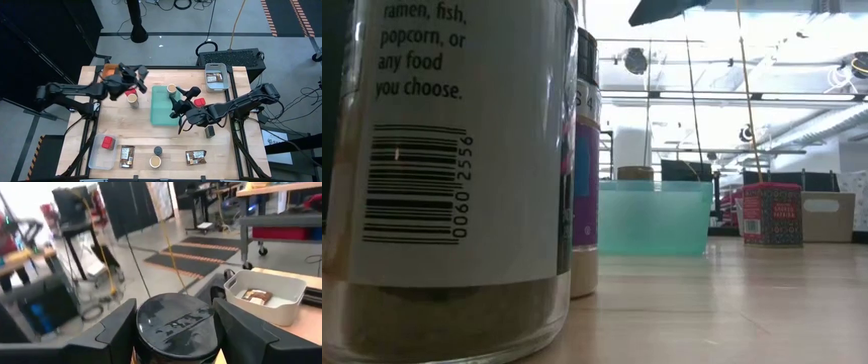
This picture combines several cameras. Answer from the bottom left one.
Distance of the black cap @ x=144, y=343 from the lens? Use metres. Use a full sentence.
=> The black cap @ x=144, y=343 is at a depth of 0.08 m.
Going by depth from the camera, is point x=14, y=238 the nearer one relative to point x=309, y=217?
=> no
Point x=128, y=204: how much farther than point x=198, y=199? Use metres. Use a full sentence.
=> The depth gap between point x=198, y=199 and the farther point x=128, y=204 is 0.76 m.
What distance separates the black cap @ x=144, y=343 from point x=14, y=238? Use metres. Use a full sentence.
=> The Euclidean distance from the black cap @ x=144, y=343 to point x=14, y=238 measures 2.80 m.
Find the distance between point x=236, y=356 and the camera. Use metres. Use a full sentence.
=> From the viewpoint of this photo, point x=236, y=356 is 0.08 m away.
